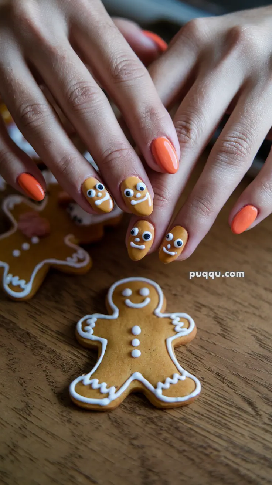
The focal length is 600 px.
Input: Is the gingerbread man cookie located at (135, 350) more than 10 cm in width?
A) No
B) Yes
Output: A
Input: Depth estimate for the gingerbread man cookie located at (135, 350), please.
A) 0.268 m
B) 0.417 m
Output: A
